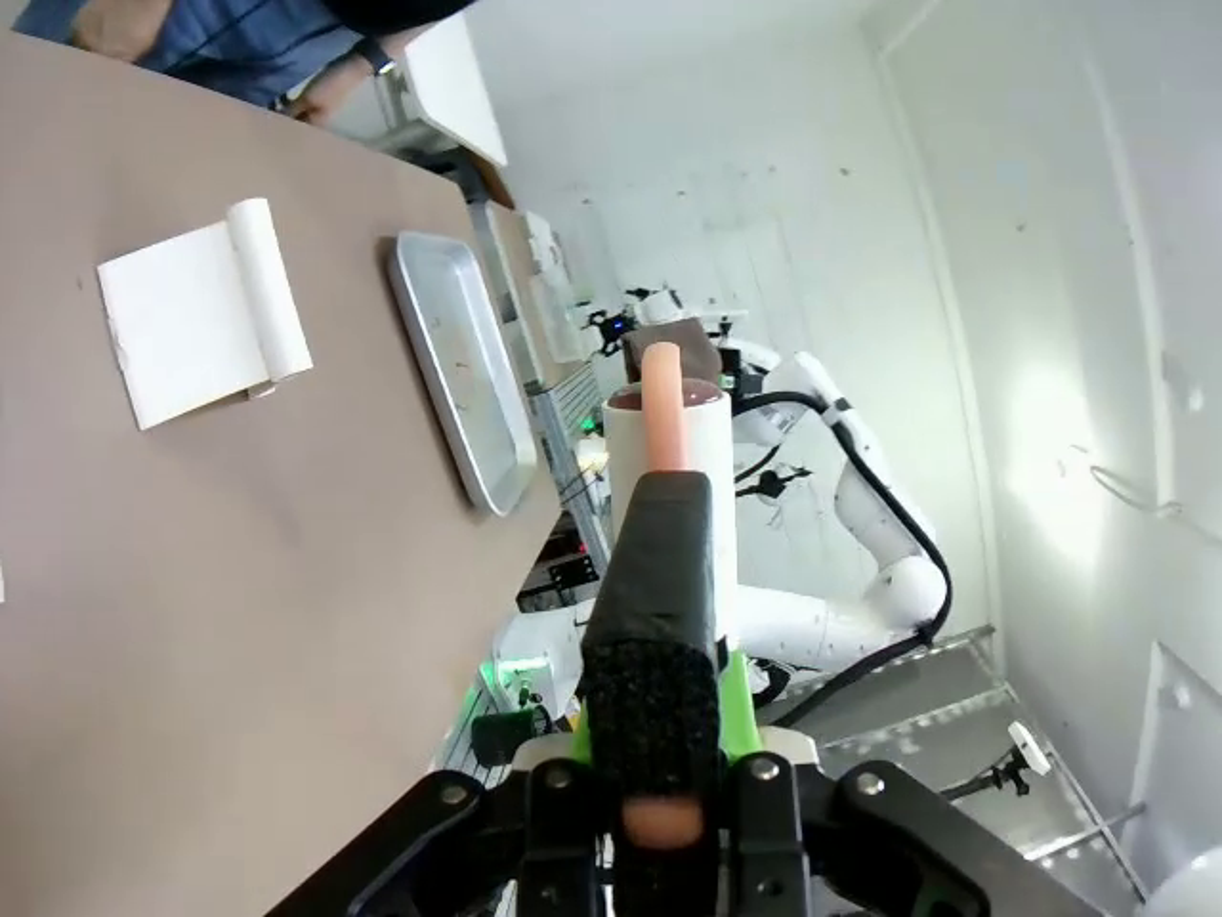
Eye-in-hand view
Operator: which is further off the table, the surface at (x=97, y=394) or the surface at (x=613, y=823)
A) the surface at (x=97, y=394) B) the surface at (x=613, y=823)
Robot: B
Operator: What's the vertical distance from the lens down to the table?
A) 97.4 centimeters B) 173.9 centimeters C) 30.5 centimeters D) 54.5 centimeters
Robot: C
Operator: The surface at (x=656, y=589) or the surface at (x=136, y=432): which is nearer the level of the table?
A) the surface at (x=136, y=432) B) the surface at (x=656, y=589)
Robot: A
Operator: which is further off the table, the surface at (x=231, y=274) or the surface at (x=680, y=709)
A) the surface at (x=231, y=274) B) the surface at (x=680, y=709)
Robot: B
